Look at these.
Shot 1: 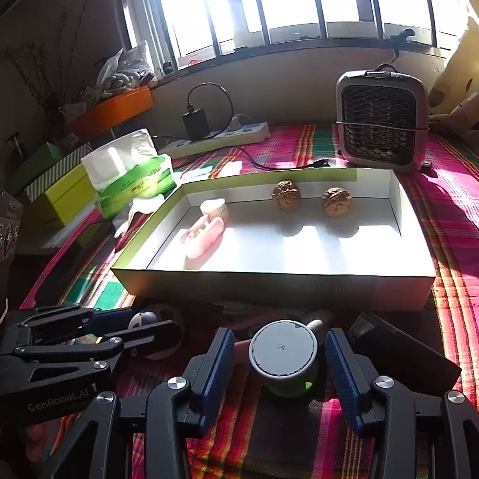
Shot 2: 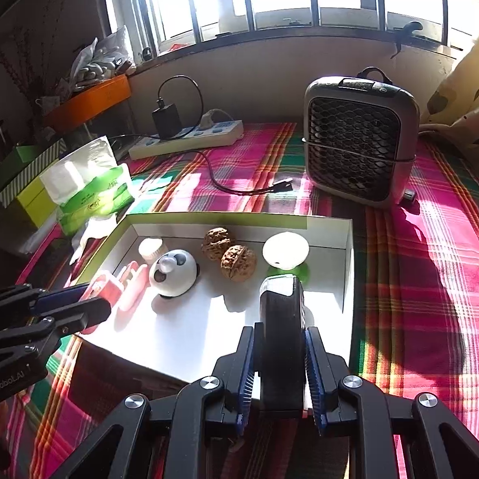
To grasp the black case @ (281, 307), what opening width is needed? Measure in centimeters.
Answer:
approximately 1.8 centimeters
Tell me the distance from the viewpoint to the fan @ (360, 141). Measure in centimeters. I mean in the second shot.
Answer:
approximately 20.2 centimeters
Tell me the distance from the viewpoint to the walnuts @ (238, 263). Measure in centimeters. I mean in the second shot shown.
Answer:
approximately 19.6 centimeters
